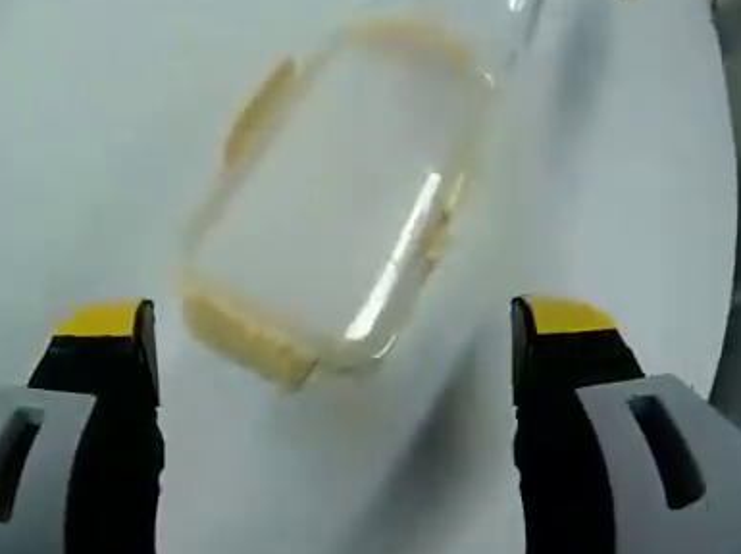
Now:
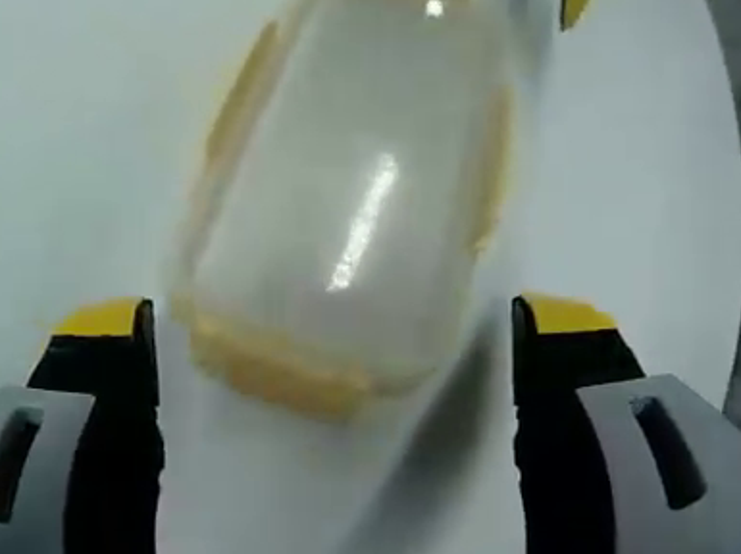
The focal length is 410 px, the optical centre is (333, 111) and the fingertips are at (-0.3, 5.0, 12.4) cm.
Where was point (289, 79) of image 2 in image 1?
[303, 115]
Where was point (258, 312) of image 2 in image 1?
[242, 286]
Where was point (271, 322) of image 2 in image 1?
[250, 293]
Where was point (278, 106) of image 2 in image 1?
[289, 136]
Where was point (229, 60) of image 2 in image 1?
[255, 91]
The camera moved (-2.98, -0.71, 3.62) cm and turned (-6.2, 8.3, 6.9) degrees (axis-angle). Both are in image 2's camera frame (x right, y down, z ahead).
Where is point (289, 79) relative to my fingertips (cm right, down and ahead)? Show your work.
Match in image 1: (303, 115)
Lens distortion: small
Without the rotation = (303, 115) rotated by (6.2, -8.3, -6.9) degrees = (240, 77)
Parallax in x = 240 - 289 = -49 px
Pixels from centre = 240 - 333 = -93 px
Depth = (focal length × move right - pixels from centre × move ahead) / parallax = (410 × (-2.98) - (-93) × 3.62) / (-49) = (-1221.8 - (-336.66)) / (-49) = -885.14 / (-49) = 18.1 cm
Right of the camera = (x - centre x) × depth / focal length = (289 - 333) × 18.1 / 410 = -1.9 cm
Down from the camera = (y - centre y) × depth / focal length = (79 - 111) × 18.1 / 410 = -1.4 cm
Offset = (right, down, depth) - fingertips = (-1.9, -1.4, 18.1) - (-0.3, 5.0, 12.4) = (-1.6, -6.4, 5.7) cm
Between the fingers? no
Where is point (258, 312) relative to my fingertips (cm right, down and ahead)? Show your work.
Match in image 1: (242, 286)
Lens distortion: large, but it mostly cancels out here
Without the rotation = (242, 286) rotated by (6.2, -8.3, -6.9) degrees = (202, 254)
Parallax in y = 254 - 312 = -58 px
Pixels from centre = 254 - 111 = 143 px
Depth = (focal length × move down - pixels from centre × move ahead) / parallax = (410 × (-0.71) - 143 × 3.62) / (-58) = (-291.1 - 517.66) / (-58) = -808.76 / (-58) = 13.9 cm
Right of the camera ≈ -2.8 cm
Down from the camera ≈ 7.6 cm
Offset = (right, down, depth) - fingertips = (-2.8, 7.6, 13.9) - (-0.3, 5.0, 12.4) = (-2.5, 2.6, 1.5) cm
Between the fingers? no
